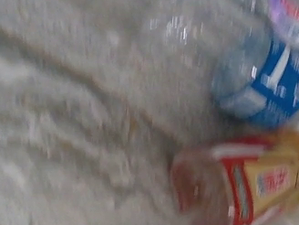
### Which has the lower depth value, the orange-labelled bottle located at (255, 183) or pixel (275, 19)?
Measured from the camera, the closer of the orange-labelled bottle located at (255, 183) and pixel (275, 19) is the orange-labelled bottle located at (255, 183).

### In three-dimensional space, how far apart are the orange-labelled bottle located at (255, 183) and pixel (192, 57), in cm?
The actual distance between the orange-labelled bottle located at (255, 183) and pixel (192, 57) is close to 11.7 cm.

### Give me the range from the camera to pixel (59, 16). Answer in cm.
Pixel (59, 16) appears at a camera distance of 24.0 cm.

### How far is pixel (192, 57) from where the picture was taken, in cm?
The estimated depth of pixel (192, 57) from the camera is 29.0 cm.

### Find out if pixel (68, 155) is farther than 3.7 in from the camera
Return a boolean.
True

